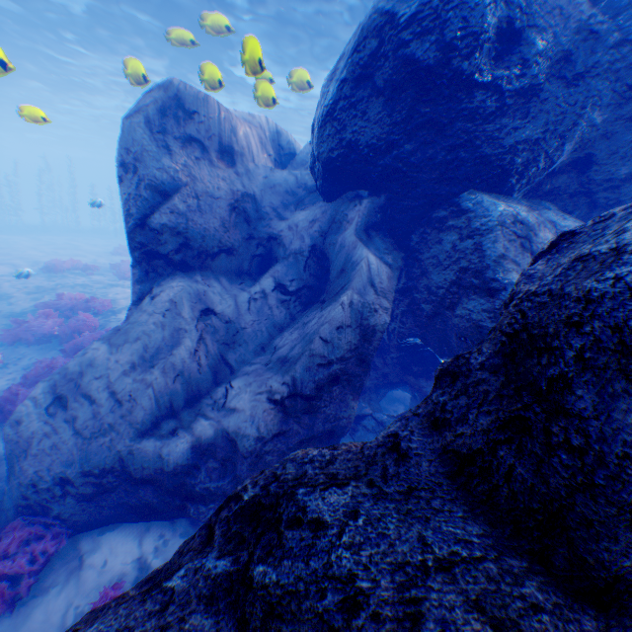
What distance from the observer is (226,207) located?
21.8 feet

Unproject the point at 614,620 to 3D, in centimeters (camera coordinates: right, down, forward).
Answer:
(97, 99, 103)

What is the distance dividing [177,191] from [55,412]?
14.7 feet

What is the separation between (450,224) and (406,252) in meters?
1.30

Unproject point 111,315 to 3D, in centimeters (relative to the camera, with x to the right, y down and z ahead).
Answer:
(-793, -2, 1223)

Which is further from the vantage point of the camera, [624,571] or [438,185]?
[438,185]

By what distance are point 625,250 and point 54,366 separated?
11.6 m

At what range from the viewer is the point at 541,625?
1.07 meters

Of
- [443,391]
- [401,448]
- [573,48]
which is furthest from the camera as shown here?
[573,48]

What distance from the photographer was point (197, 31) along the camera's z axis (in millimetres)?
15945

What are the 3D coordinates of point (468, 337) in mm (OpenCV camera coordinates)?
(2173, 302, 4500)

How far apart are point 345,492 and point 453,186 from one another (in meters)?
5.31

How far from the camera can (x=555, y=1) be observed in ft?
14.6

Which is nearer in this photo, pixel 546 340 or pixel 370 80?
pixel 546 340

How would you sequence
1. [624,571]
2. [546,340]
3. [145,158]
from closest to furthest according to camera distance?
[624,571] → [546,340] → [145,158]

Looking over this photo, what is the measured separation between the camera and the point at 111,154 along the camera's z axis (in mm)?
60344

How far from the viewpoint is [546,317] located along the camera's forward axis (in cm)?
154

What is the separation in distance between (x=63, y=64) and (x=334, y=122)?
1085 inches

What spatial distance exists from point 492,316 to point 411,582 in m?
3.64

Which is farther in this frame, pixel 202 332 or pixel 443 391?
pixel 202 332

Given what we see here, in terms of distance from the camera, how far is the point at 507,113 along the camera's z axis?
470 cm

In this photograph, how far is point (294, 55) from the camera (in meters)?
17.4

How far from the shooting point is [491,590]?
3.92 ft
